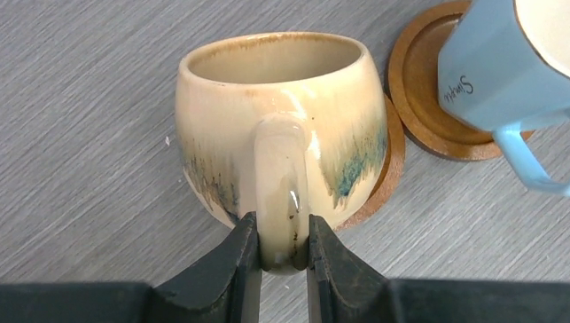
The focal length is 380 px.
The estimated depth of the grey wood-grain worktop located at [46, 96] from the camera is 26 centimeters.
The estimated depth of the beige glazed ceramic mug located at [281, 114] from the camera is 13 centimeters.
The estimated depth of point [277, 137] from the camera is 12 centimeters.
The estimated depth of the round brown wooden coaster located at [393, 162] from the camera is 25 centimeters.
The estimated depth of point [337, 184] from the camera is 15 centimeters.
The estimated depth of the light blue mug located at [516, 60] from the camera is 15 centimeters.
